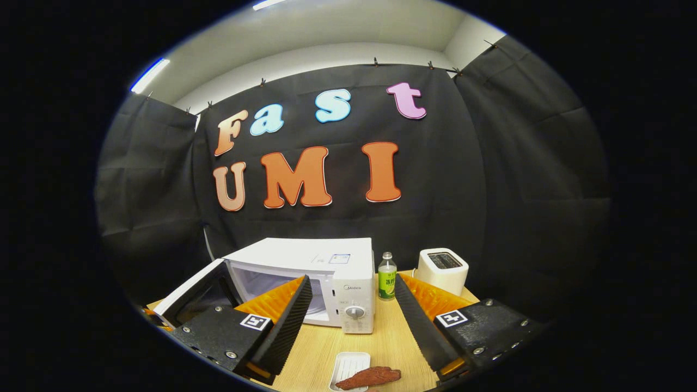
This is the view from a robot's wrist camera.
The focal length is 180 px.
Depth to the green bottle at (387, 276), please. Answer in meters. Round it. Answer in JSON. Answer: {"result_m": 0.48}
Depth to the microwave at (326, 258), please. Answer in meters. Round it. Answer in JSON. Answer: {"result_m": 0.41}
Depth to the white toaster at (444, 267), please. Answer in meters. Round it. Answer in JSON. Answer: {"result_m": 0.42}
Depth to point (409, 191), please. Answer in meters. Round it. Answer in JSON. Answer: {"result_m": 0.76}
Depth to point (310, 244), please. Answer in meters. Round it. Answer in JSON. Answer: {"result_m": 0.54}
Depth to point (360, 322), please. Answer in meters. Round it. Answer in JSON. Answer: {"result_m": 0.30}
